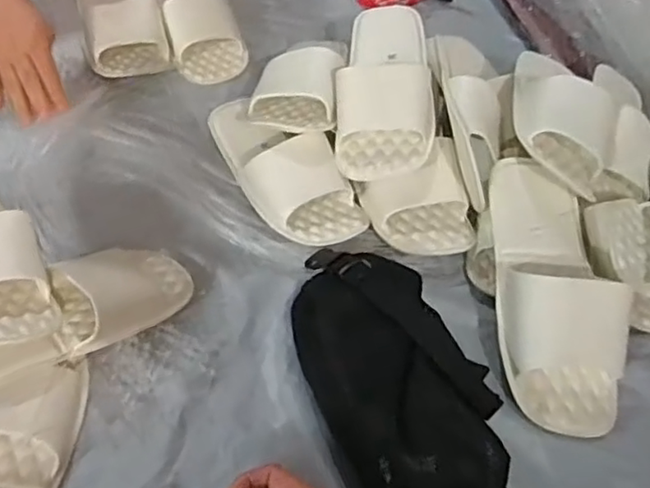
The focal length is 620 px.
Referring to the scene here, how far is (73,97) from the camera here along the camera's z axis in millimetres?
713

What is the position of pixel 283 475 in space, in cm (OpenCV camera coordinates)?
(-2.9, 16.2, 42.2)

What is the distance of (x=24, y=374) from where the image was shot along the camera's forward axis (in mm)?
486

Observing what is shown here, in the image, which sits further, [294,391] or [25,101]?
[25,101]

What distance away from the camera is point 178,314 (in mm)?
579

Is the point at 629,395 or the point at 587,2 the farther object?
the point at 587,2

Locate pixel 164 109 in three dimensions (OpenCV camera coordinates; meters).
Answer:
(-0.189, -0.156, 0.724)

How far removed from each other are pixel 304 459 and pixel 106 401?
0.587 ft

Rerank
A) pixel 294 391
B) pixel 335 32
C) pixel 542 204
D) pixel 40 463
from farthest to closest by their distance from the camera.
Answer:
pixel 335 32
pixel 542 204
pixel 294 391
pixel 40 463

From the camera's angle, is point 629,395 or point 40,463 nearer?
point 40,463

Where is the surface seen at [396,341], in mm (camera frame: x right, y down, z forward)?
(59, 82, 520)

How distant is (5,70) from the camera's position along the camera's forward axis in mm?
672

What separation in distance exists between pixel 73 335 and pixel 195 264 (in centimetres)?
14.0

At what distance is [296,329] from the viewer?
22.46 inches

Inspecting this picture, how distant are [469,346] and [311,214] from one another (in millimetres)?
206

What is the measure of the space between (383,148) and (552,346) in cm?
25.4

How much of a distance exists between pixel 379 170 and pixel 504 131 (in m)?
0.158

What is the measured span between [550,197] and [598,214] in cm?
5.9

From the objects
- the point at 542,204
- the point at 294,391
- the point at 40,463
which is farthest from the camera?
the point at 542,204

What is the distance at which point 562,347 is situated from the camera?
1.885 ft

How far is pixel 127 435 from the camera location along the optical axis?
507 mm

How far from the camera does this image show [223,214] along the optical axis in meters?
0.647

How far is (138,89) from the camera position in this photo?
28.89 inches
